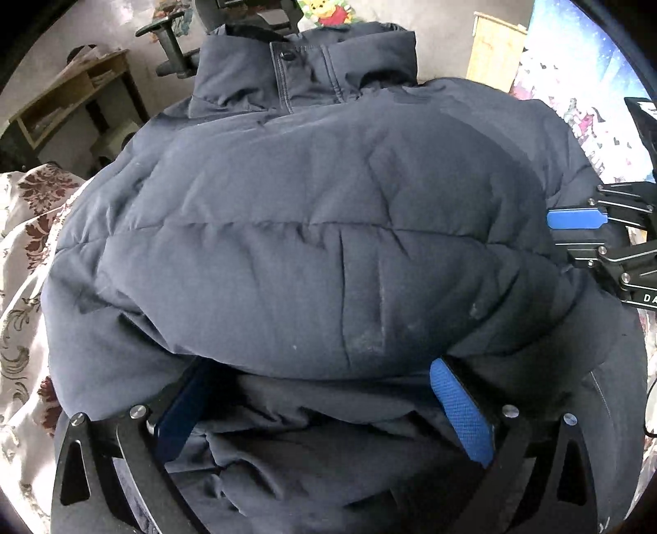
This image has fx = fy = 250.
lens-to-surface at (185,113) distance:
17.4 cm.
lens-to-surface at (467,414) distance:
7.0 cm.
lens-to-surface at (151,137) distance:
16.2 cm.
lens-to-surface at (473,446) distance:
6.1 cm.
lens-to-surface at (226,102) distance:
17.5 cm.
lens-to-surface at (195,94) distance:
16.7 cm.
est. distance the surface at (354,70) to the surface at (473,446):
28.7 cm.
